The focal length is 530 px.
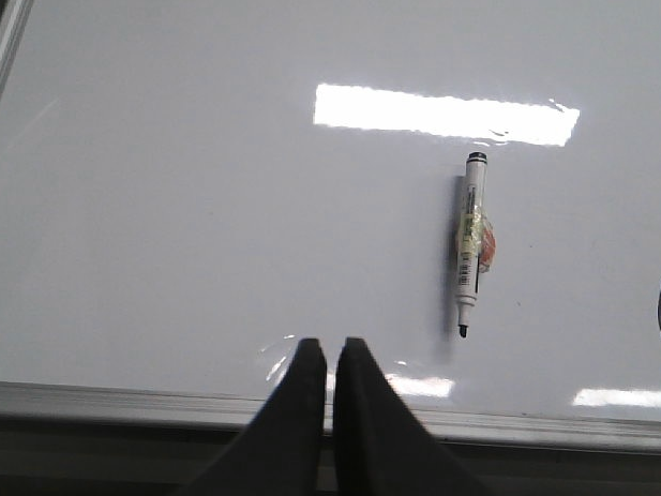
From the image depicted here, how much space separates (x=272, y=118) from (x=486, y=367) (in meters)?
0.24

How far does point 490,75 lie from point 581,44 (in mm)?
97

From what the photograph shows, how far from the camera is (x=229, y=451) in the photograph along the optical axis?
2.89 inches

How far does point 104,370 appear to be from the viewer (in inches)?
13.01

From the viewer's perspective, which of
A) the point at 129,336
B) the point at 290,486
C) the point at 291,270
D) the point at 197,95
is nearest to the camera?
the point at 290,486

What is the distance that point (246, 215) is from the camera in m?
0.37

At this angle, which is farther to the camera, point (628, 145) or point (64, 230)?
point (628, 145)

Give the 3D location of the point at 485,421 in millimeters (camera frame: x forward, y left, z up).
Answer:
(355, -102, -114)

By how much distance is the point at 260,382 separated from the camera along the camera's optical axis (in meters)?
0.34

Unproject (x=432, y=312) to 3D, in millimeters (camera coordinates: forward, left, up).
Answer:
(371, -71, -45)

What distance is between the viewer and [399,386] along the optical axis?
35.4 cm

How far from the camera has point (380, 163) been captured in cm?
39.9

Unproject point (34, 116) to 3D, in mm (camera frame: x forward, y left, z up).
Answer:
(371, 207, 92)

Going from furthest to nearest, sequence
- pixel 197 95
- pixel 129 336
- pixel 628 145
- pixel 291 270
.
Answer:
pixel 628 145 > pixel 197 95 > pixel 291 270 > pixel 129 336

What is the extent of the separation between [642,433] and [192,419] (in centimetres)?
30.0

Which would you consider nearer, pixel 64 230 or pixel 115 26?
pixel 64 230

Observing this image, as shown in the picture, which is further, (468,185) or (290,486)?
(468,185)

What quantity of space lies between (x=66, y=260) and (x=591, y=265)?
37.1cm

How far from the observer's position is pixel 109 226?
1.165ft

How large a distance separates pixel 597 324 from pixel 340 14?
31.6 cm

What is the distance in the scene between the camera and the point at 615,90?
1.484 ft

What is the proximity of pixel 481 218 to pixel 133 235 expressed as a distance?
0.788 ft

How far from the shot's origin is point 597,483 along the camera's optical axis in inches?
15.35
